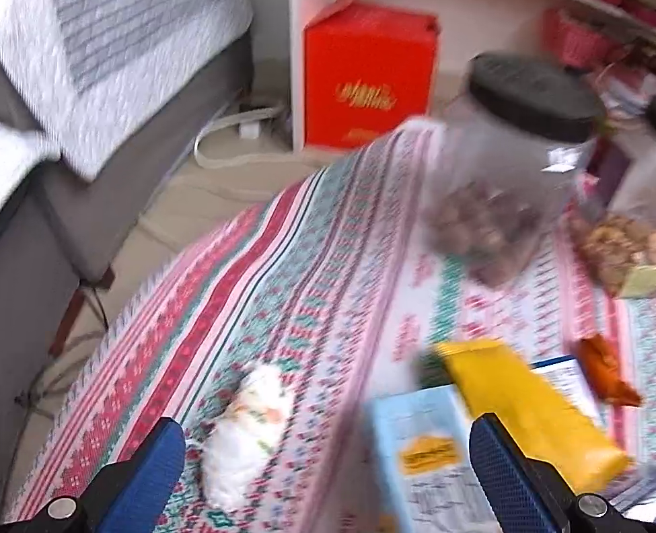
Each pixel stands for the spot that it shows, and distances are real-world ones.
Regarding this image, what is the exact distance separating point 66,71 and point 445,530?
1.957 feet

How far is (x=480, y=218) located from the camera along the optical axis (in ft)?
0.928

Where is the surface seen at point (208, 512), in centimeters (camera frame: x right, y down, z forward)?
(-6.7, 13.5, 19.5)

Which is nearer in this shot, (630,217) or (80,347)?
(630,217)

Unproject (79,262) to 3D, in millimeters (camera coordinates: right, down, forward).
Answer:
(-380, -15, 553)

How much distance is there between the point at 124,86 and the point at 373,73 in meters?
0.466

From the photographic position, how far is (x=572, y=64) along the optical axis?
2.657 ft

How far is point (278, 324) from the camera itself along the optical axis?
0.285m

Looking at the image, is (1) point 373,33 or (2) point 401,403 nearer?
(2) point 401,403

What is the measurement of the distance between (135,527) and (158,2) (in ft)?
2.405

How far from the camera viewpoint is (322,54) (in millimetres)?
747

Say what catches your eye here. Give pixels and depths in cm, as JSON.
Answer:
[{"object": "crumpled white tissue", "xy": [245, 434], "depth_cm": 19.8}, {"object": "grey sofa", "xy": [0, 245], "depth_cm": 38.1}, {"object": "light blue carton", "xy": [430, 474], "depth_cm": 16.6}, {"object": "yellow packet", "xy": [531, 407], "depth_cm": 20.5}, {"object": "orange wrapper", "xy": [605, 373], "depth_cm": 24.2}]

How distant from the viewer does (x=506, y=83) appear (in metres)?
0.221

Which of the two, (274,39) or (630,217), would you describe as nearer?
(630,217)

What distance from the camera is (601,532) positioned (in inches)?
2.09

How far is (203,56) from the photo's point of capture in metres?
0.742

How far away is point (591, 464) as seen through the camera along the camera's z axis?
0.566ft

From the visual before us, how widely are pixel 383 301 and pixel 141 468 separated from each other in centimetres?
24.0
